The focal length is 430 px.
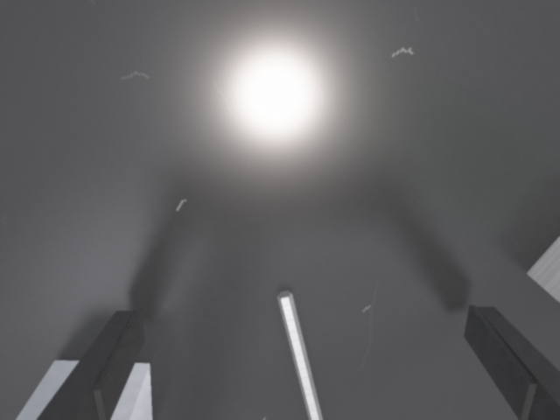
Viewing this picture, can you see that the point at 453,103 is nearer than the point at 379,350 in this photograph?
Yes

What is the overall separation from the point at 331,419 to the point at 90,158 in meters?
0.124

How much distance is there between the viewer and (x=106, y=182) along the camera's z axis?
12.5cm

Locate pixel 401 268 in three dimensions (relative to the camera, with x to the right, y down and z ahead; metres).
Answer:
(0.039, 0.019, 0.138)

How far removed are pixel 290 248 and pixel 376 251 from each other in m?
0.027

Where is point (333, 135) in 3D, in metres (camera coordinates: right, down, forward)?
(0.015, -0.021, 0.122)

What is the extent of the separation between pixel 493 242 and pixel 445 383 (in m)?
0.057

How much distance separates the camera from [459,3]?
11.1 centimetres

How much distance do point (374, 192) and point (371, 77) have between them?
1.31 inches

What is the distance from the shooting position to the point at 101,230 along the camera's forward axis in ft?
0.426

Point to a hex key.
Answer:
[299,354]

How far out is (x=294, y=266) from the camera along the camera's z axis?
0.137 metres

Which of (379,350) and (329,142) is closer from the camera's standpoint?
(329,142)

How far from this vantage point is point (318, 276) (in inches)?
5.44

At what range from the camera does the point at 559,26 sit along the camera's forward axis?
11.4cm

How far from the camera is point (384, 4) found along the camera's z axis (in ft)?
0.362

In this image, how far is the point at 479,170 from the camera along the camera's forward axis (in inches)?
5.01
